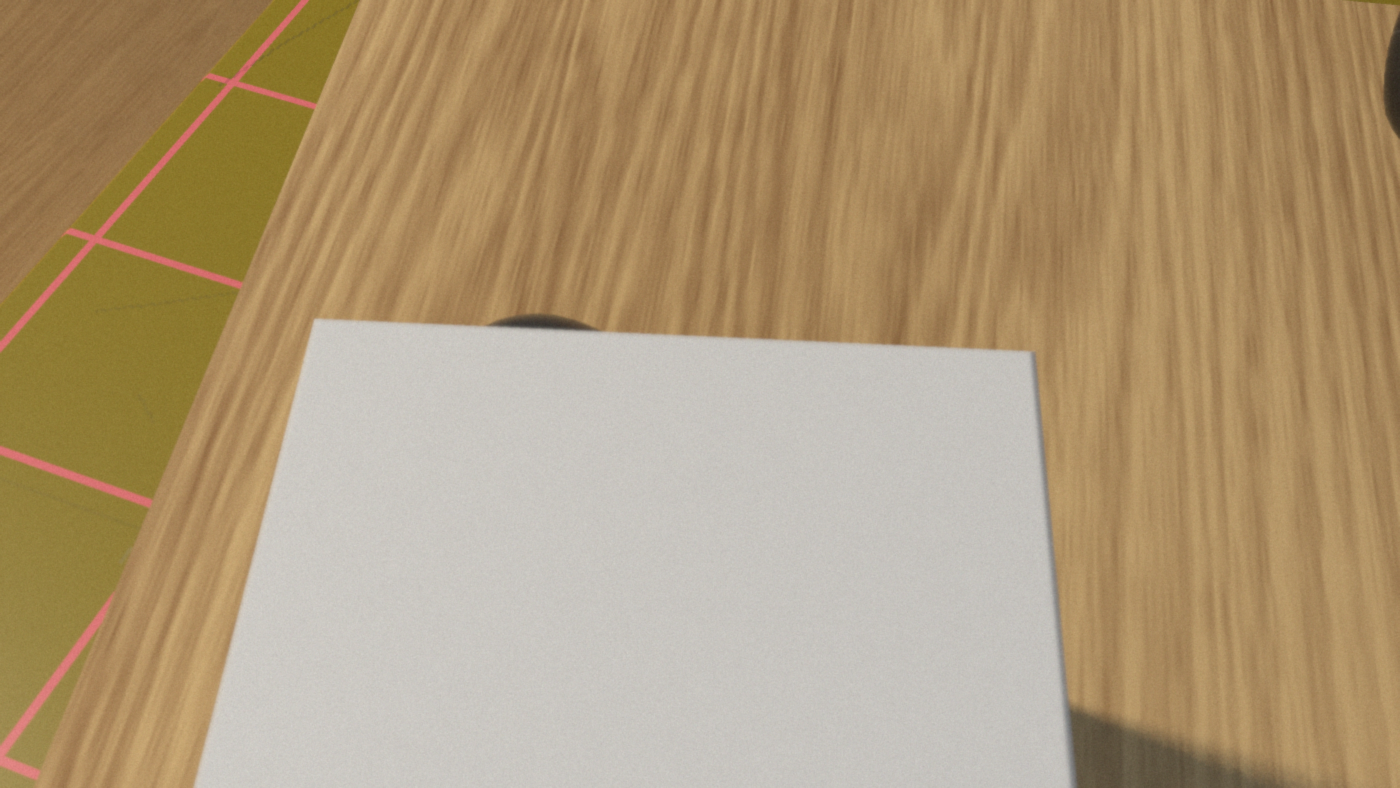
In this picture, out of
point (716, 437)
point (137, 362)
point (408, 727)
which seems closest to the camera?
point (408, 727)

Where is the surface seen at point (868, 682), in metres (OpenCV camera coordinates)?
(0.018, 0.032, 0.196)

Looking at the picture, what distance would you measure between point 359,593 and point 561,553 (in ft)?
0.08

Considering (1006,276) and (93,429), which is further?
(1006,276)

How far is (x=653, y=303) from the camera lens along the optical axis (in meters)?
0.34

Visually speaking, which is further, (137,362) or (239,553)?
(137,362)

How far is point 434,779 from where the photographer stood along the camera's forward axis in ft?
0.61

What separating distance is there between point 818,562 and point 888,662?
0.050ft

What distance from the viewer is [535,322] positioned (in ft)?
0.93

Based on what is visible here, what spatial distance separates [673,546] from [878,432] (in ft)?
0.10

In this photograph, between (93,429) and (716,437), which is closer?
(716,437)

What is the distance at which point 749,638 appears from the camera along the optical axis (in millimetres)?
199

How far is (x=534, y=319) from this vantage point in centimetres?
28.4

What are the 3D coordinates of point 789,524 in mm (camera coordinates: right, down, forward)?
(10, 15, 209)

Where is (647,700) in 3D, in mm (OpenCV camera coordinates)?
(-6, 33, 194)

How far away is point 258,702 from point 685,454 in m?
0.06

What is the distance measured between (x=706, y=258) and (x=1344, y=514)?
12.5cm

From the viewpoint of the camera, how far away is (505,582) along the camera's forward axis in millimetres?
204

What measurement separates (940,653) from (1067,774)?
0.063 ft

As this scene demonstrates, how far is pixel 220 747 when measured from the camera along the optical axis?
190 mm

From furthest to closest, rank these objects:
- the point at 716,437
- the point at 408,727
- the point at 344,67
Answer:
the point at 344,67, the point at 716,437, the point at 408,727

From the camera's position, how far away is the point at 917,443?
21.7cm

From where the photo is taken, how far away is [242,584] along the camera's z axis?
0.30m
